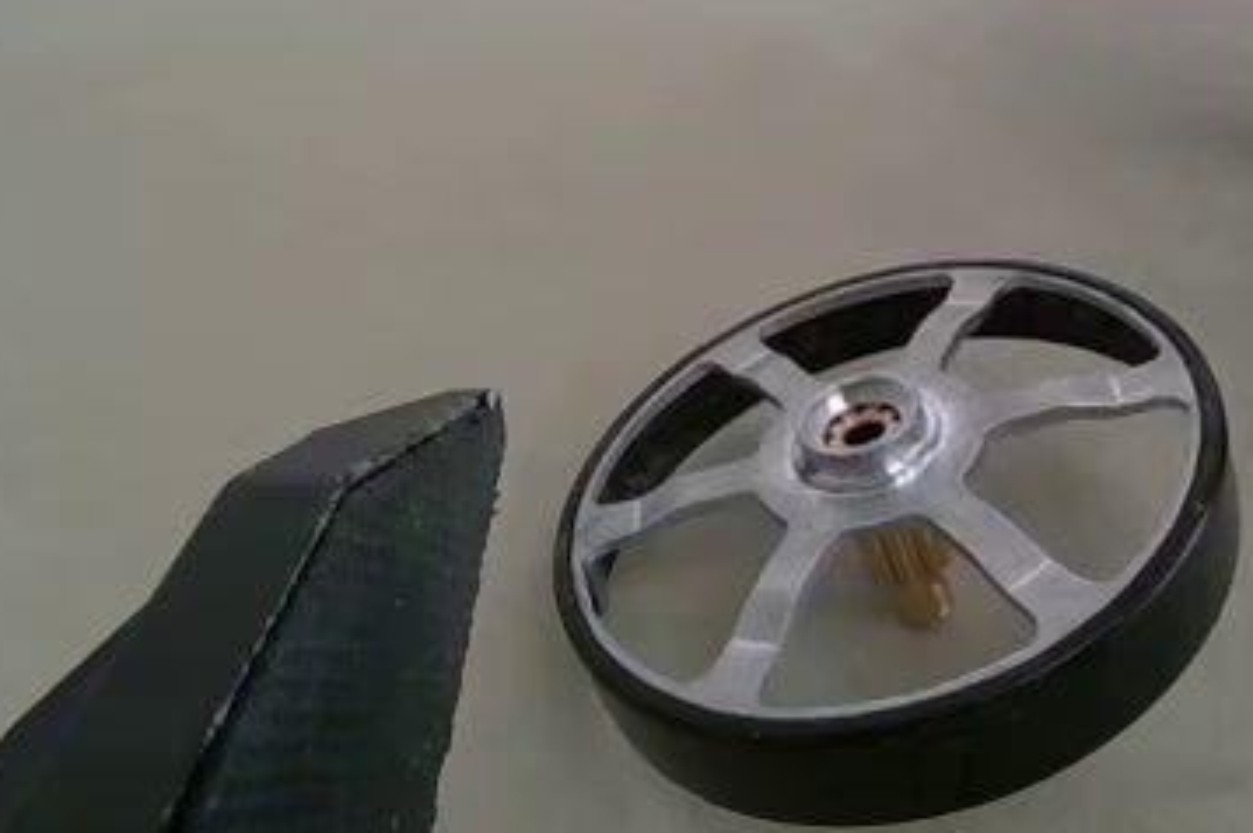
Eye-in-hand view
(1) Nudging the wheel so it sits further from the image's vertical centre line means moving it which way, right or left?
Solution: Right.
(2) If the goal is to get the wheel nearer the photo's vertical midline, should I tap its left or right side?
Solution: Right.
